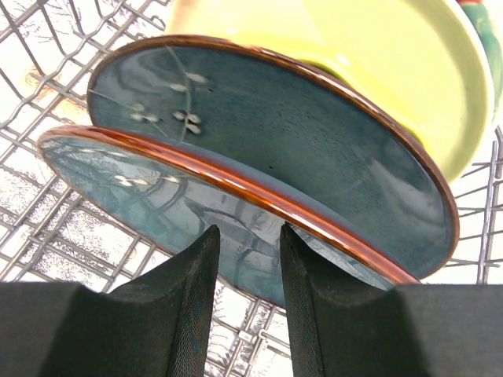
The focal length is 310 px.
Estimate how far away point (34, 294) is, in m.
0.034
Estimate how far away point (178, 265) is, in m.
0.093
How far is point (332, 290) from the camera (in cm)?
7.3
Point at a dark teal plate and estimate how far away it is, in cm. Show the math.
Position in the image: (254, 106)
Edge pixels: (113, 53), (456, 215)
Apparent span = sqrt((456 - 113)**2 + (215 - 53)**2) = 379 px
Physical span ~ 15.6 cm
Depth = focal length * physical span / apparent span = 310 * 15.6 / 379 = 12.8 cm
